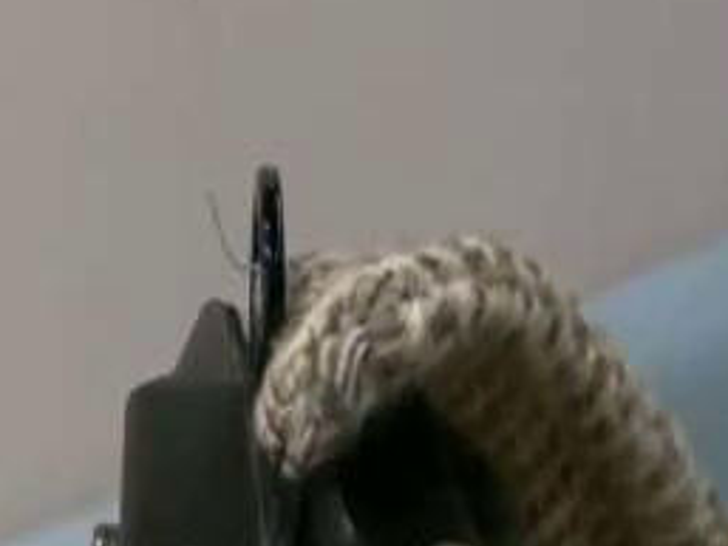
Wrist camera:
**Question:** Estimate the real-world distance between the surface at <239, 66> and the surface at <97, 414>. Give it in mm. Reply in plain English.
**Answer:** About 251mm apart.

**Question:** Estimate the distance from the camera to the surface at <525, 100>. Give it in mm. Reply in plain English.
**Answer:** Its depth is about 830mm.

**Question:** Range to the surface at <97, 414> in mm? Reply in plain English.
**Answer:** It's about 768mm away.

**Question:** Guess how far the surface at <97, 222> is from the lens. Give it in mm. Reply in plain English.
**Answer:** I'd estimate 751mm.

**Question:** Ranking the surface at <437, 448> and the surface at <692, 89> by distance from the camera, which comes out farther? Reply in plain English.
**Answer:** I'd go with the surface at <692, 89>.

**Question:** distance camera the surface at <239, 66>
Give it in mm. Reply in plain English.
**Answer:** That's 765mm.

**Question:** Where along the depth axis is the surface at <171, 207>, counting from the camera in mm? Reply in plain English.
**Answer:** I'd estimate 766mm.

**Question:** What's the length of the vector from the surface at <171, 207> to the surface at <692, 89> in mm? Reply in plain English.
**Answer:** My estimate is 447mm.

